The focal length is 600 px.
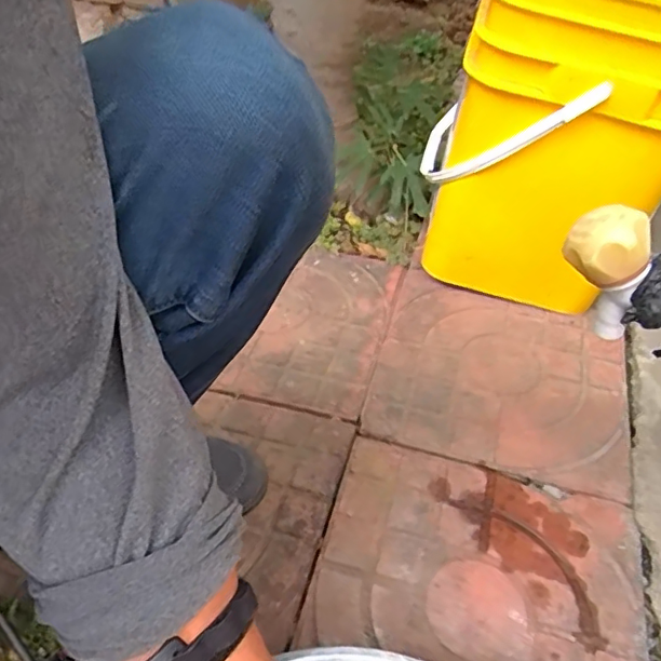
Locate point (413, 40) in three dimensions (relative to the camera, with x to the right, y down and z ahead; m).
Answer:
(0.217, -0.758, 1.597)

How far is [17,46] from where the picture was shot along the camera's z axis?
8.39 inches

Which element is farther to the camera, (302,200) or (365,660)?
(365,660)

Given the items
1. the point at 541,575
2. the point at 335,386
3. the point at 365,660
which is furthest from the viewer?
the point at 335,386

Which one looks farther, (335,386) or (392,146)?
(392,146)

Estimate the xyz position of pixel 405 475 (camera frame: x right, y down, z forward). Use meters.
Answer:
(0.078, 0.150, 0.615)

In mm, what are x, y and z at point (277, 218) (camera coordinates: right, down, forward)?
(-25, -53, 287)

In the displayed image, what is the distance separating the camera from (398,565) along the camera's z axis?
1.801ft

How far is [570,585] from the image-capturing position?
1.774 ft

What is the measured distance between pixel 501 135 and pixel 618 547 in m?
0.435

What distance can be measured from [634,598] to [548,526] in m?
0.094

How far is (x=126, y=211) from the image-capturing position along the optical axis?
27.5 cm

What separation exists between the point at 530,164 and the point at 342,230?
310 millimetres

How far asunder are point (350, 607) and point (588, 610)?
0.212 metres

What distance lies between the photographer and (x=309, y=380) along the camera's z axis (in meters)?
0.710

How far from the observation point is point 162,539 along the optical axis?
0.283 meters

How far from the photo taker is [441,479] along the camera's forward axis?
0.614m

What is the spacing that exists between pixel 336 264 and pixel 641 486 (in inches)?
18.84

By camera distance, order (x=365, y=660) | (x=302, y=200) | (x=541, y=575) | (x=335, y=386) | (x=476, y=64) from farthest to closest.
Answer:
(x=335, y=386) → (x=476, y=64) → (x=541, y=575) → (x=365, y=660) → (x=302, y=200)

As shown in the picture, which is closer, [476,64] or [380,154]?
[476,64]

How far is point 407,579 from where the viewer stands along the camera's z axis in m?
0.539

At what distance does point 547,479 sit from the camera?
2.033 ft

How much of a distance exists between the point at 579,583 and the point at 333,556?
0.750 feet
